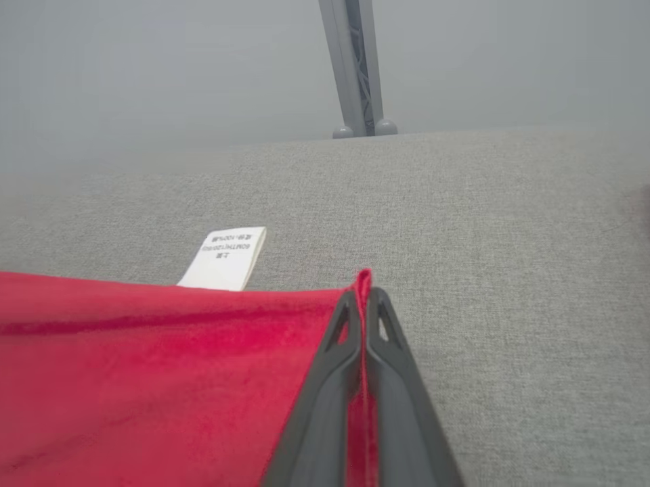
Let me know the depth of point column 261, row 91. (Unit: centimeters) 59.3
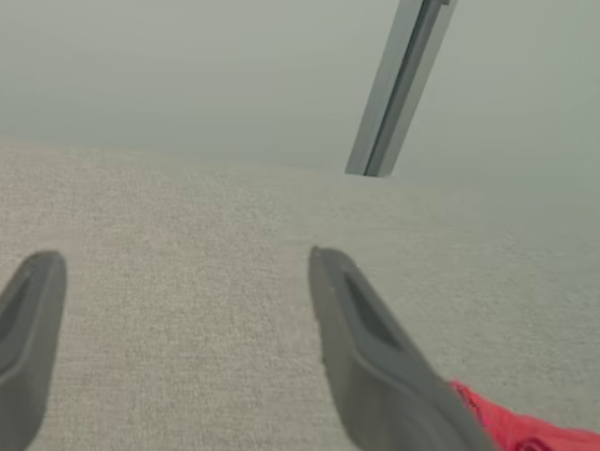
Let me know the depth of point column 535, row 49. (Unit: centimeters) 80.8
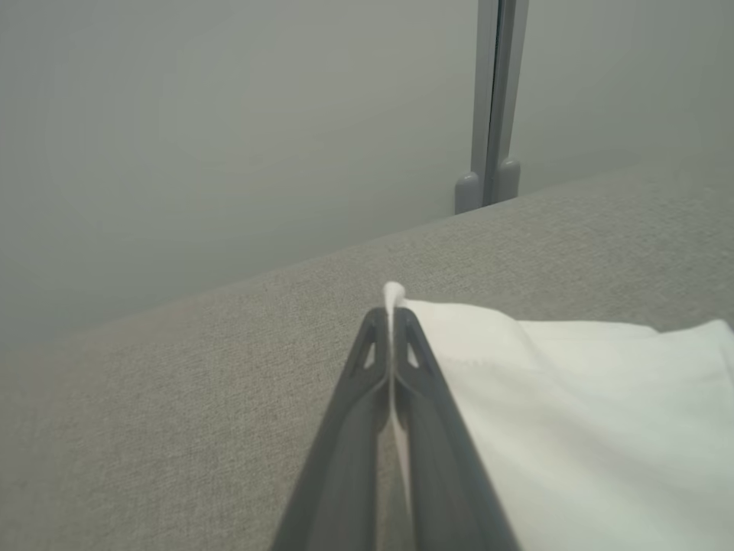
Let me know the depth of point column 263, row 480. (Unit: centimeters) 14.8
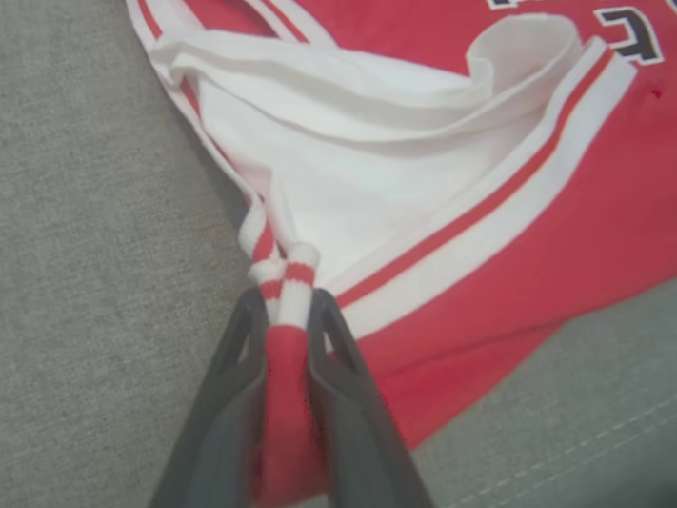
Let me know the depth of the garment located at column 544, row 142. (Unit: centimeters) 13.6
